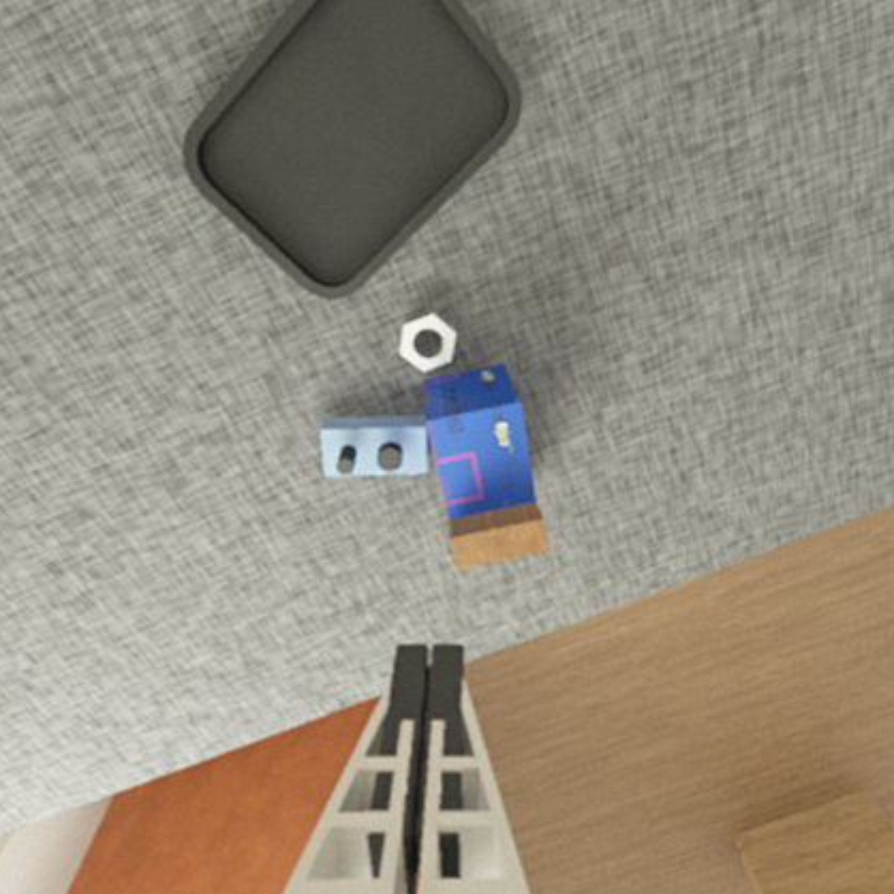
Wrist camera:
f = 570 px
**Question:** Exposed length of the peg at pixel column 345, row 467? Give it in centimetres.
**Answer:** roughly 2.0cm

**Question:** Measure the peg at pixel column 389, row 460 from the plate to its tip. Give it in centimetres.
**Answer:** roughly 0.9cm

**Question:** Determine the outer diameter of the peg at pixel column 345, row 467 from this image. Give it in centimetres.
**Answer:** roughly 1.2cm

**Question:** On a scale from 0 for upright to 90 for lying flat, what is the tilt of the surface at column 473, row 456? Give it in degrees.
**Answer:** roughly 90 deg

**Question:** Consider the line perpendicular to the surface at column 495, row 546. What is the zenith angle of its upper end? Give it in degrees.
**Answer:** roughly 13 deg

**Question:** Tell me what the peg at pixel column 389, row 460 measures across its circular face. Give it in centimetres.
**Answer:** roughly 1.8cm

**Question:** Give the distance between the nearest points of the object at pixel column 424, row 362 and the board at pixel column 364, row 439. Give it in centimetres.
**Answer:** roughly 3.9cm

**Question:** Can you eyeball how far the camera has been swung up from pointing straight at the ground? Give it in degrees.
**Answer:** roughly 27 deg

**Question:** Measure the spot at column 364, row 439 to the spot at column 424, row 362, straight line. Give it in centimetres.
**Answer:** roughly 6.6cm

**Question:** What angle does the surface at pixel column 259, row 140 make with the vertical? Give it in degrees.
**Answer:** roughly 90 deg

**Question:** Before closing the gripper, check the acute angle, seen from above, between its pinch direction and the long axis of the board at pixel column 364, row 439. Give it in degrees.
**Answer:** roughly 2 deg

